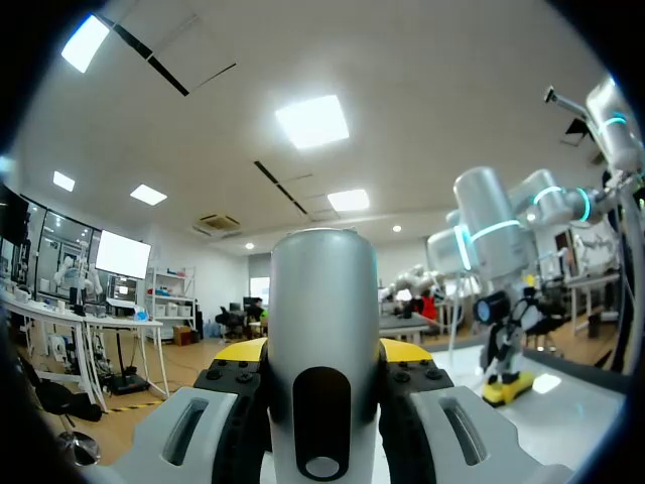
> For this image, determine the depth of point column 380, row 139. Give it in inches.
84.6 in
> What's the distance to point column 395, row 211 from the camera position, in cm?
394.9 cm
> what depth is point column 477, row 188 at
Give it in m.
0.279 m
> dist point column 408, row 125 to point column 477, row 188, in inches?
83.4 in
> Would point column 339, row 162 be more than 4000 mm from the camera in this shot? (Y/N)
N
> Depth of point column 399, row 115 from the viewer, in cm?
176.9 cm
